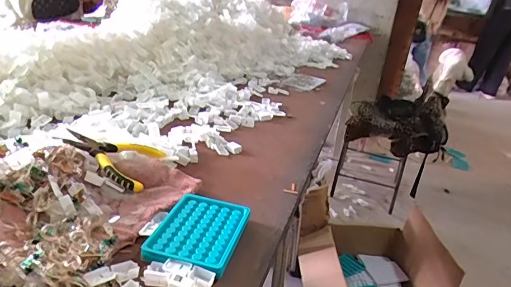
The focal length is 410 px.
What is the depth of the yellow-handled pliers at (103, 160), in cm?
60.6
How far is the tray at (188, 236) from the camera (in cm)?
50.6
